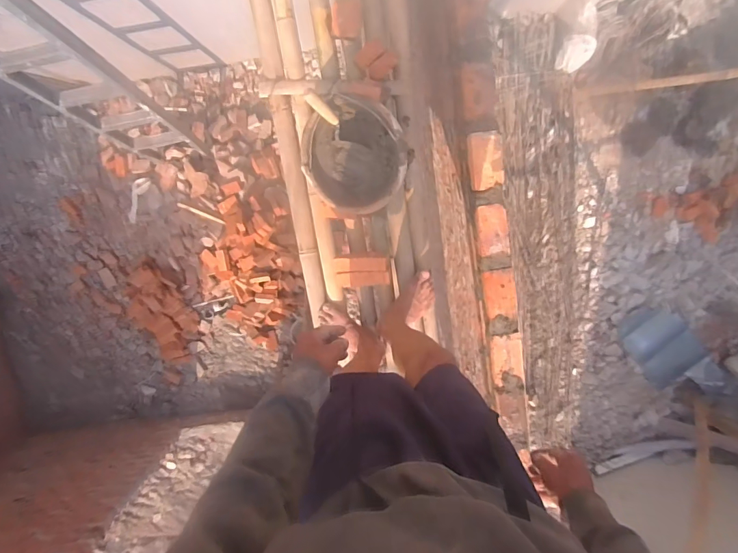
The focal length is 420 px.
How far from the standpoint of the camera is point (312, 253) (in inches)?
50.13

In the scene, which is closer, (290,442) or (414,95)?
(290,442)

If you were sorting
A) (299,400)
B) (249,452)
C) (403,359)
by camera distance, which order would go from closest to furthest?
(249,452) → (299,400) → (403,359)

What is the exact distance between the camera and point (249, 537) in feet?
1.119

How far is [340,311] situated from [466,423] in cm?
69.3

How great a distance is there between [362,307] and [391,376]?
1.587 ft

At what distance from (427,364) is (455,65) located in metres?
0.844

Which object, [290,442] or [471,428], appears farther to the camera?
[471,428]

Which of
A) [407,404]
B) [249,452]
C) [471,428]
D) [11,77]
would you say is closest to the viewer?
[249,452]

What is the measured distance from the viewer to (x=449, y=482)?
1.629ft

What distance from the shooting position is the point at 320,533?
33.3 cm

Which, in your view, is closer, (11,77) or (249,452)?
(249,452)

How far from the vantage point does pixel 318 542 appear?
32.2 cm

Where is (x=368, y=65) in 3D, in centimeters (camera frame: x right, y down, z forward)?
(-0.2, -57.6, 111.9)

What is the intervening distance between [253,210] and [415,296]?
5.962 feet

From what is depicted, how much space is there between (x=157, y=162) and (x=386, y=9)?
203.4cm

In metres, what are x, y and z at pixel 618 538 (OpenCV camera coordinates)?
(0.297, 0.312, 0.512)

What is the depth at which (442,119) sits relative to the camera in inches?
54.56

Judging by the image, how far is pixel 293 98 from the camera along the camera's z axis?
1.145m

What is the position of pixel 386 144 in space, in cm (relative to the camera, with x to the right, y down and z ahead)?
(4.6, -34.5, 107.5)

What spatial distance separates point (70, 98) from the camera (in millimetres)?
1966

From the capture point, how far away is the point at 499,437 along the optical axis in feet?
2.061

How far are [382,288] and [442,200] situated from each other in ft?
1.692
